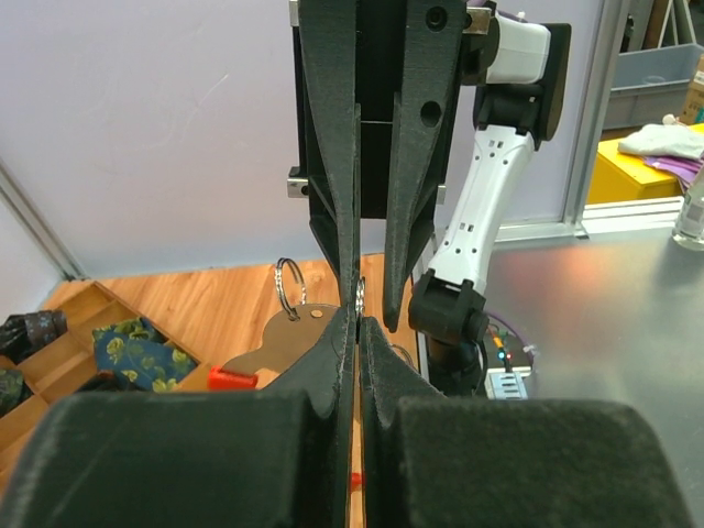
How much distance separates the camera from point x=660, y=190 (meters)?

Approx. 1.03 m.

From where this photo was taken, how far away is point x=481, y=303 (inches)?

Approx. 20 in.

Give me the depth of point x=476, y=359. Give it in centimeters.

Approx. 56 cm.

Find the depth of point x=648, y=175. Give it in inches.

Approx. 41 in.

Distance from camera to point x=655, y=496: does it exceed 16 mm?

Yes.

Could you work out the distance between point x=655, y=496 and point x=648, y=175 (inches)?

Approx. 49 in.

